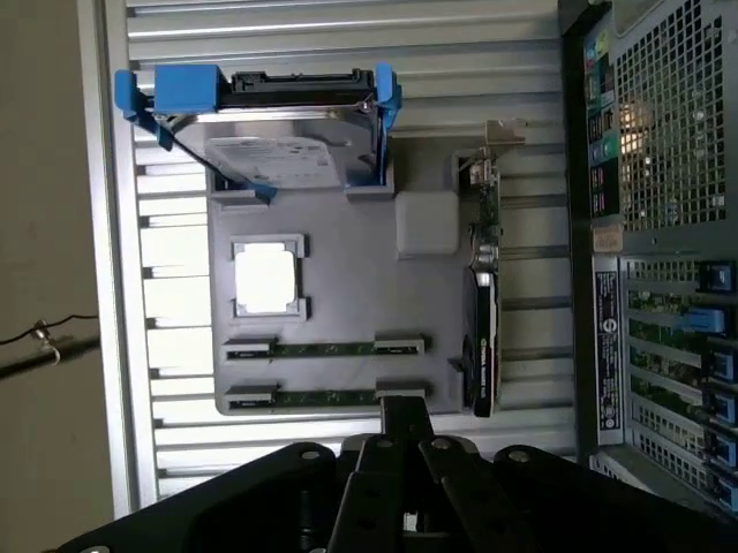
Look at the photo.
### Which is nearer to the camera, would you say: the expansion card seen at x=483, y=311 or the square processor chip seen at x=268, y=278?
The expansion card

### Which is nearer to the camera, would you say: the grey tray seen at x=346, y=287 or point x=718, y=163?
Point x=718, y=163

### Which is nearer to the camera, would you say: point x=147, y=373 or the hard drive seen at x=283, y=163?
The hard drive seen at x=283, y=163

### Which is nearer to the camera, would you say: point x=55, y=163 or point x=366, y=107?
Point x=366, y=107

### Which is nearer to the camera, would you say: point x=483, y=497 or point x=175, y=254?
Point x=483, y=497

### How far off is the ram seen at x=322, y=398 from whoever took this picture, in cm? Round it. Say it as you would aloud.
Thirty-five centimetres

